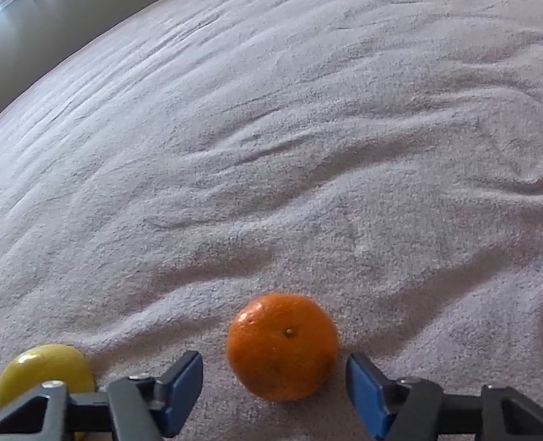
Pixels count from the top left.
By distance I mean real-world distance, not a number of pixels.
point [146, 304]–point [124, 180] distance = 15.9 cm
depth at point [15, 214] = 44.0 cm
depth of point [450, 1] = 41.9 cm
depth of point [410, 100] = 28.3 cm
